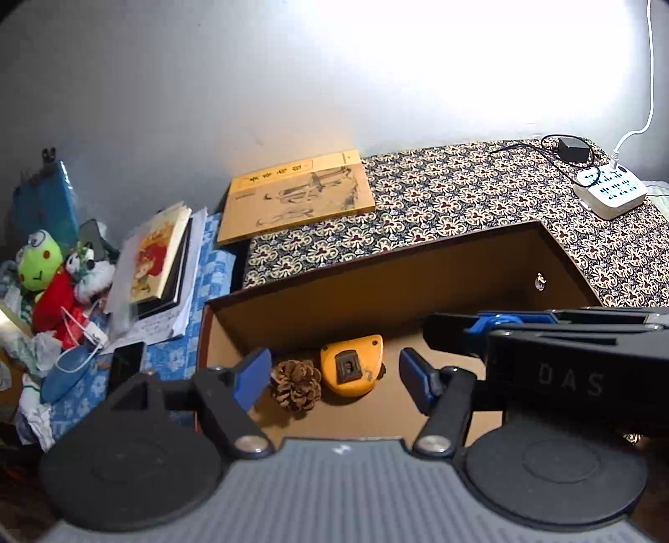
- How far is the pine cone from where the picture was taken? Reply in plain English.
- The distance between the lens and the pine cone is 0.265 meters.
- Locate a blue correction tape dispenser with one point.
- This image doesn't seem to have a blue correction tape dispenser in it.
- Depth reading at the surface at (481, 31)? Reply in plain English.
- The surface at (481, 31) lies at roughly 0.380 meters from the camera.
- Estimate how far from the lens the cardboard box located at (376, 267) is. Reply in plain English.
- Measured from the camera, the cardboard box located at (376, 267) is 0.258 meters away.
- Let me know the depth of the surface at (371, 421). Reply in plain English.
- Looking through the camera, the surface at (371, 421) is about 0.267 meters away.
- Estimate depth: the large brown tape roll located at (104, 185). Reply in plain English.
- There isn't a large brown tape roll in this view.
